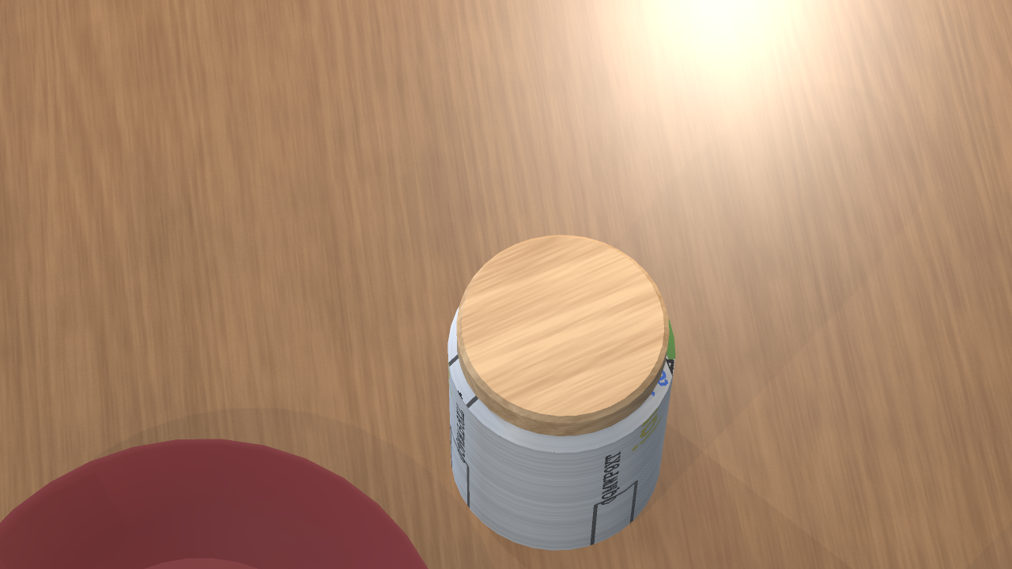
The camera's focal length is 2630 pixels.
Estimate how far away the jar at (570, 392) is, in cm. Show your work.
Physical size ≈ 8.3 cm
Opposite edges: (449, 392), (670, 392)
Size in pixels = 670 - 449 = 221 px
Distance from the camera = focal length · physical size / size in pixels = 2630 · 8.3 / 221 = 98.8 cm
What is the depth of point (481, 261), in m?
1.127
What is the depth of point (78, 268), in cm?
112.5
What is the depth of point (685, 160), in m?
1.152
